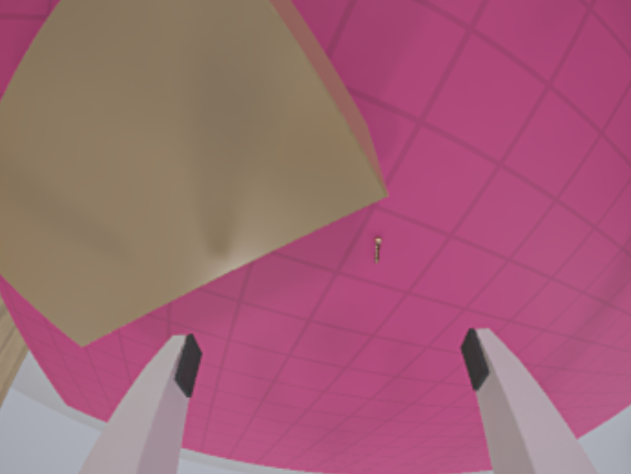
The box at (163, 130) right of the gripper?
No.
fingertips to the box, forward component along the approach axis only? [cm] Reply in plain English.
About 2.4 centimeters along the axis.
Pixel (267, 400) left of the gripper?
Yes.
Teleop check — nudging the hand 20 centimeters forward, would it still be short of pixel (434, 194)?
No.
